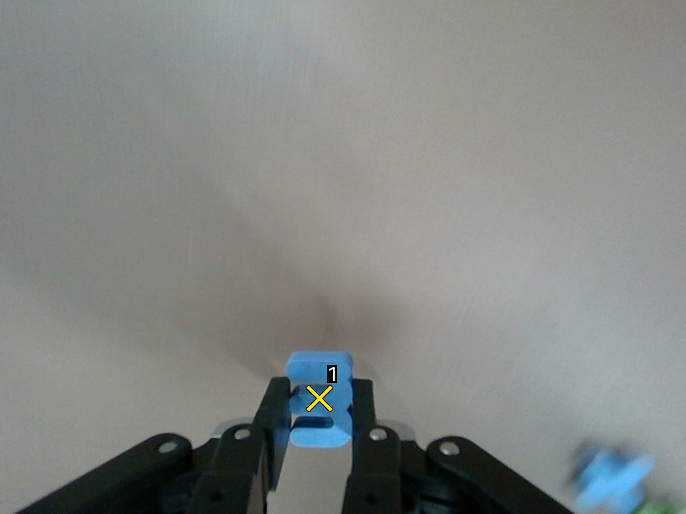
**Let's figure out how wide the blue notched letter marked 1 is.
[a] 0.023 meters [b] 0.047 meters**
[a]

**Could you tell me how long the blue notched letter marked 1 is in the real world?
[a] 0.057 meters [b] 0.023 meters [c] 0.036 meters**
[c]

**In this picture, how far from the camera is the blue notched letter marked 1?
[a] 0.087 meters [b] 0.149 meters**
[b]

